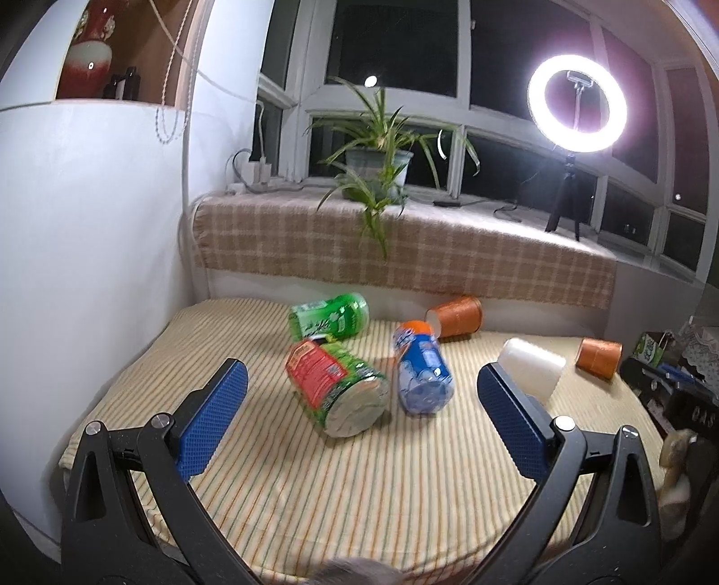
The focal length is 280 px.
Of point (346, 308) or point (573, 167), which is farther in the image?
point (573, 167)

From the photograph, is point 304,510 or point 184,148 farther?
point 184,148

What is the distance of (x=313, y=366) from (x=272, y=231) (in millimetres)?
289

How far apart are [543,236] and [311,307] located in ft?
1.567

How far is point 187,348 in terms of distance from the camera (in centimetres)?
35.6

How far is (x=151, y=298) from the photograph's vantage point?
40.0 cm

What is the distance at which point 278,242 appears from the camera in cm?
47.7

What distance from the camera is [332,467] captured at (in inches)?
9.03

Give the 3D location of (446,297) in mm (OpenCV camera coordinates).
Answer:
(161, 22, 495)

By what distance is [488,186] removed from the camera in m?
1.133

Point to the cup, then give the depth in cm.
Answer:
(533, 367), 30.3 cm

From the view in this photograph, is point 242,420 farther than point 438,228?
No

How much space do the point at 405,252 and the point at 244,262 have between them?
0.989 feet

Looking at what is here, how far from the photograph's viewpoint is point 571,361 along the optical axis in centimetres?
40.0

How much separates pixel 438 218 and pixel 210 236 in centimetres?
43.2

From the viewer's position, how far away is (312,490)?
20.1 centimetres

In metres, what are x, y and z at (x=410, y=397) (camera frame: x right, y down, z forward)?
(0.056, 0.125, 0.288)

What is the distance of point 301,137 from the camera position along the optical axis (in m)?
1.059
